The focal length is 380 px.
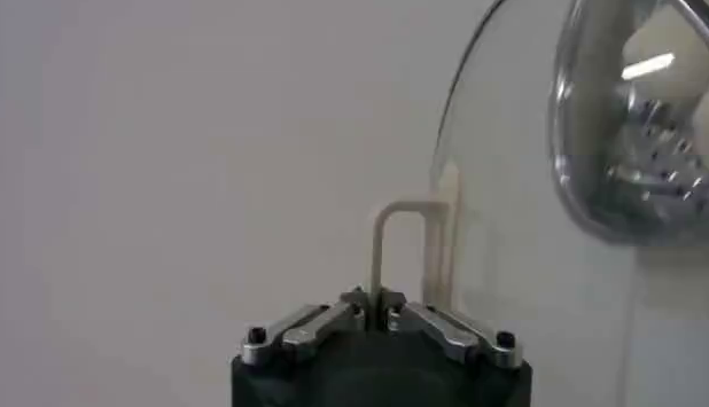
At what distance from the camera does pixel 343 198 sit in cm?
49.5

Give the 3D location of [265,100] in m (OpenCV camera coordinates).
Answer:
(-0.118, -0.137, 0.499)

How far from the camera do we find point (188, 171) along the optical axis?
0.48 meters

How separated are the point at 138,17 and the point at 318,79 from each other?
26.2 cm

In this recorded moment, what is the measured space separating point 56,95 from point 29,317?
285 mm

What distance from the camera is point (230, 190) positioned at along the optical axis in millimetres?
487

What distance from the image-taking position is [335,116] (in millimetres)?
501

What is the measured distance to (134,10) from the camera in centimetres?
50.9

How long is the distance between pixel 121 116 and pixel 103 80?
55mm

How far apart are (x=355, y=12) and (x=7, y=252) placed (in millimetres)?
548

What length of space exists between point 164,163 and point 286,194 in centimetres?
16.1

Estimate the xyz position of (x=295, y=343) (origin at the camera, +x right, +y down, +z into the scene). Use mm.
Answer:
(-18, 44, 118)

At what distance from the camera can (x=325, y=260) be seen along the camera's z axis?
48.8cm

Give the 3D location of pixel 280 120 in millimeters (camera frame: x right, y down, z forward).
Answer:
(-97, -109, 498)

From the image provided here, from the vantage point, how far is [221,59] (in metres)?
0.50

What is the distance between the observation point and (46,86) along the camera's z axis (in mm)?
493

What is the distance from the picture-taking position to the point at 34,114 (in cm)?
48.9

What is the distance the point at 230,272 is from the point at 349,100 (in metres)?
0.27
